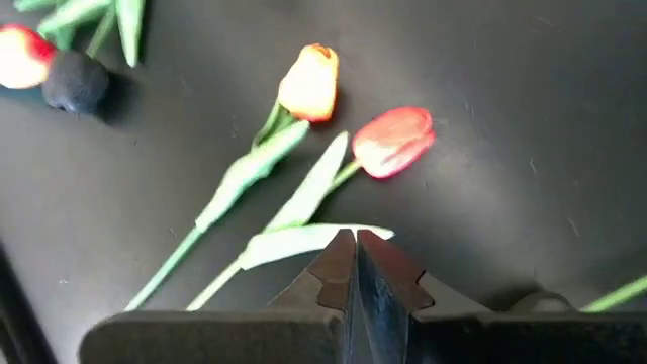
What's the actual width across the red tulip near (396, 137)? It's about 3.1 cm across.
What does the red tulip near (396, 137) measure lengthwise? 4.6 cm, roughly.
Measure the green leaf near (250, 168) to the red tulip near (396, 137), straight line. roughly 9.1 cm
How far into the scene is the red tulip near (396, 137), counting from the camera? Close to 17.7 cm.
